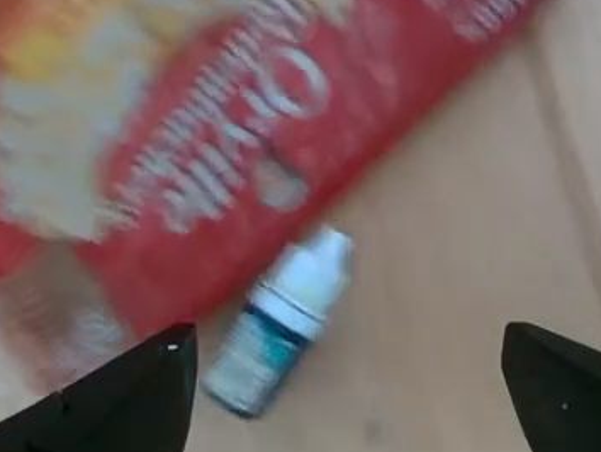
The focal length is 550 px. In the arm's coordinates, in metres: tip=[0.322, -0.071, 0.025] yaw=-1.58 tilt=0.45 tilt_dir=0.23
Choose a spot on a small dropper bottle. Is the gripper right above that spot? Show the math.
Small dropper bottle: at (279, 323)
Spot straight below the gripper: (352, 330)
Error right in the picture ≈ -0.017 m
Error up in the picture ≈ 0.003 m
Picture right, in the arm's axes = (cos(yaw), sin(yaw)) = (cos(-1.58), sin(-1.58)) = (-0.009, -1.000)
Picture up, in the arm's axes = (-sin(yaw), cos(yaw)) = (1.000, -0.009)
Move = error right × picture right + error up × picture up = -0.017 × (-0.009, -1.000) + 0.003 × (1.000, -0.009) = (0.003, 0.017) m
Goal = tip + move = (0.322, -0.071) + (0.003, 0.017) = (0.325, -0.054) m
Length of the move = √(0.003² + 0.017²) = 0.017 m
Lined up (within 0.02 m)? 0.017 < 0.02, so yes
